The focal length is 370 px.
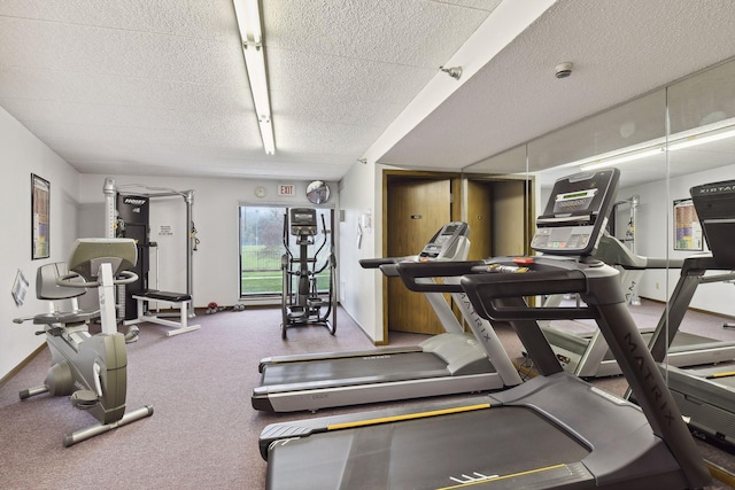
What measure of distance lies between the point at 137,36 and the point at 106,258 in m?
1.41

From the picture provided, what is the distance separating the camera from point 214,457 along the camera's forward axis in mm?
2064

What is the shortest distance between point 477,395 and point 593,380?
3.37 ft

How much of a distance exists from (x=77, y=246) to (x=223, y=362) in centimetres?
180

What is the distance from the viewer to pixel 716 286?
2148 millimetres

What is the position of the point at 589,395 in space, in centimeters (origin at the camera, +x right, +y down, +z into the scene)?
(115, 78, 192)

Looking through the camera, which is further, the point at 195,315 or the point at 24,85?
the point at 195,315

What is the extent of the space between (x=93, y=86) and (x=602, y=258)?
12.9 feet

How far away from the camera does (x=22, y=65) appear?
235 centimetres

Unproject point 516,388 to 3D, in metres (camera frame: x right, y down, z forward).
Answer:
(0.91, 0.87, 2.25)

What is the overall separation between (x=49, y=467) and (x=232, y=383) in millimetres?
1277

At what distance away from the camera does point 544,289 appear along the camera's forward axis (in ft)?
4.23

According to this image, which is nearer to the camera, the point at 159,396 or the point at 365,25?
the point at 365,25

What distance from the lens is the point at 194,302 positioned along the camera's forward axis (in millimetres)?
6164

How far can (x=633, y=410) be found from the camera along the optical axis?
1.75m

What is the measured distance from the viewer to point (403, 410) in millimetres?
2133

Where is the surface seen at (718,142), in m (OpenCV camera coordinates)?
(1.92, -0.56, 2.03)

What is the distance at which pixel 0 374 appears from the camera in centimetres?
302

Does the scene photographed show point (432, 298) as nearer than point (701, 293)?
No

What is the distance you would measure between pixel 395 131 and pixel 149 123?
90.5 inches

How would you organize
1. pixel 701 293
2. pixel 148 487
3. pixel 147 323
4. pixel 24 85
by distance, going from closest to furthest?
pixel 148 487, pixel 701 293, pixel 24 85, pixel 147 323

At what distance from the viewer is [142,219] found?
549cm

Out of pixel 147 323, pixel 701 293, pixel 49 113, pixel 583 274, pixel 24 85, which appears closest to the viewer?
pixel 583 274
